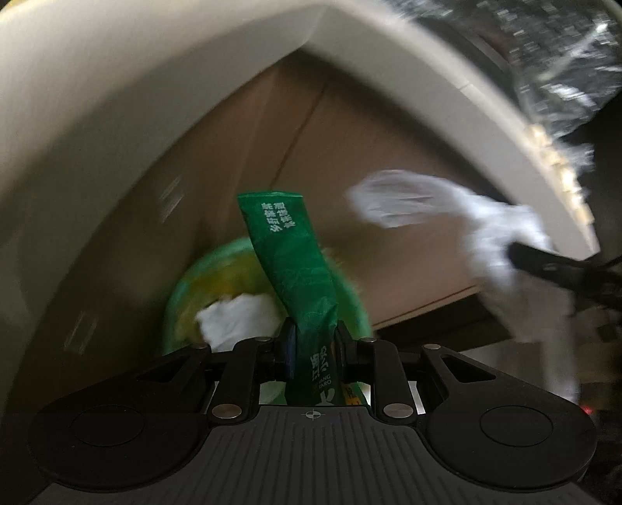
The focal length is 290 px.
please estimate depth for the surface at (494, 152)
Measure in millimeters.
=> 231 mm.
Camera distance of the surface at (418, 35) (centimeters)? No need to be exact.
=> 24 cm.
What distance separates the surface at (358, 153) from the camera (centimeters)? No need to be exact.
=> 31 cm.
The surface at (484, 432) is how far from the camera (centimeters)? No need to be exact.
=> 5 cm.
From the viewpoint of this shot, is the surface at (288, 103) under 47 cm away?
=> Yep.
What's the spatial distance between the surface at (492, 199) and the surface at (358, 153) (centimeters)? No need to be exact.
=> 17 cm.
